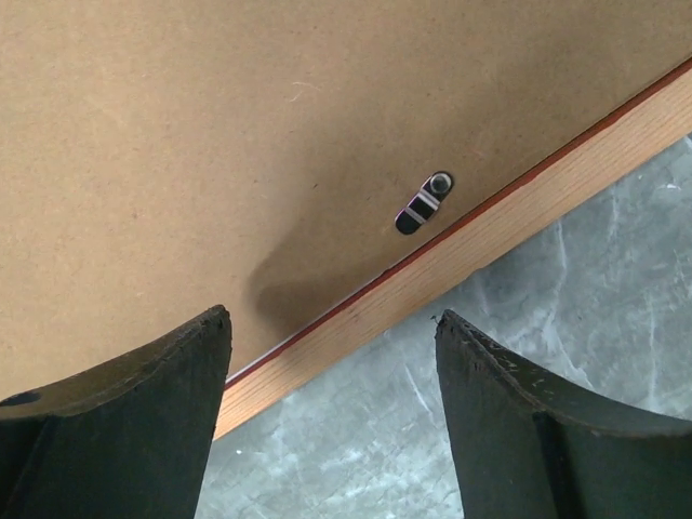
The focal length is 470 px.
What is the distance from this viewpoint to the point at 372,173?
14.2 cm

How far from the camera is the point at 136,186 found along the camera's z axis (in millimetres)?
156

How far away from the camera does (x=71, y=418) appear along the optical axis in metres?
0.065

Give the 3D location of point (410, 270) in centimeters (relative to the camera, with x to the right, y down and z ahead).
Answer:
(2.0, 0.4, 14.6)

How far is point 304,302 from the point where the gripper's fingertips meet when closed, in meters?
0.017

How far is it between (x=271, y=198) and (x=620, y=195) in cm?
11.0

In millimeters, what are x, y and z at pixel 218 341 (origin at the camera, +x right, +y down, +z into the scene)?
(-36, 23, 133)

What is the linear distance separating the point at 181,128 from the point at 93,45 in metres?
0.035

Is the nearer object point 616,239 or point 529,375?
point 529,375

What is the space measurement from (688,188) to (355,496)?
6.95 inches

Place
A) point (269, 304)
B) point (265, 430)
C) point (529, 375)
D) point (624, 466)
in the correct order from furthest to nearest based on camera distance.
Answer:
point (265, 430) > point (269, 304) > point (529, 375) > point (624, 466)

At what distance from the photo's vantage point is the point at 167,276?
167 millimetres

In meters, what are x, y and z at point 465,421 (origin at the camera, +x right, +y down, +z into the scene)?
(0.028, 0.038, 0.108)

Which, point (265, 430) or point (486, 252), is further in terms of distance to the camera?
point (265, 430)

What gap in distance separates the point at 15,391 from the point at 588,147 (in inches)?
9.38

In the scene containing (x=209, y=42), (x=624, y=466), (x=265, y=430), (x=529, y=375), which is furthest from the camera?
(x=265, y=430)

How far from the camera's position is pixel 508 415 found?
7.9cm

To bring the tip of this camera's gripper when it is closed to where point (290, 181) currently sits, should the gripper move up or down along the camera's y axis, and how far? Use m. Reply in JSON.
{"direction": "up", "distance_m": 0.043}

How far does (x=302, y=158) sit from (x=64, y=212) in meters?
0.089

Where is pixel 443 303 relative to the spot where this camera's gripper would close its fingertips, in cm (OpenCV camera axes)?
(3.9, -0.3, 1.8)

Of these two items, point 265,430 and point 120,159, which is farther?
point 265,430

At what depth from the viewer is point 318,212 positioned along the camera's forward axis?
150 mm

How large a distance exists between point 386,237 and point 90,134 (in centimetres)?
10.2

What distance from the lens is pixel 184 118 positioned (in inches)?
5.70

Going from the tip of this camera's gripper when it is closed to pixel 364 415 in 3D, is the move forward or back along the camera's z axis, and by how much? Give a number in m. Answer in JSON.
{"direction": "forward", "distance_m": 0.041}

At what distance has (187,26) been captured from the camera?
0.135 meters

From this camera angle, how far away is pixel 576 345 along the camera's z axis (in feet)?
0.543
